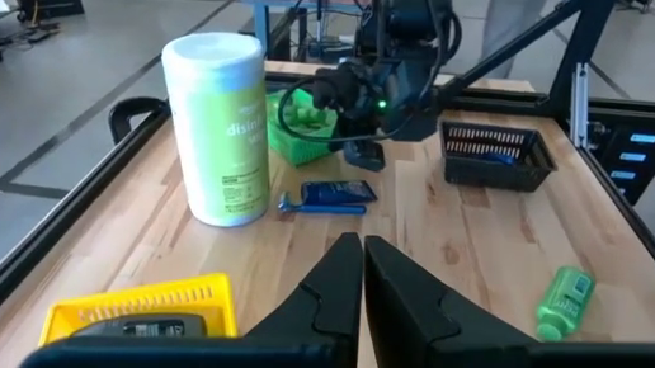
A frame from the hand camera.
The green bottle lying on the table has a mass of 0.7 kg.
Input: Where along the depth axis is the surface at (116,88), counting from the camera?
Output: 293.3 cm
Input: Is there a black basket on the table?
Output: Yes, a black basket sits on the table.
Input: Okay, the dark navy packet at (337,194) versus the surface at (92,116): which one's closer to the camera?
Output: The dark navy packet at (337,194)
Input: Give me the depth of the surface at (608,314).
Output: 43.8 cm
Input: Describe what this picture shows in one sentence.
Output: A robot gripper is over a wooden table holding a tall container of wipes, a razor, a dark tube, a green bottle and several colored baskets, with a black robot arm at the far side.
Input: What depth does the camera see the surface at (338,213) at?
Output: 55.5 cm
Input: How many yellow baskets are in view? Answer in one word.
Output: One
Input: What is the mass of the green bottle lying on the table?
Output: The green bottle has a mass of 0.7 kg.
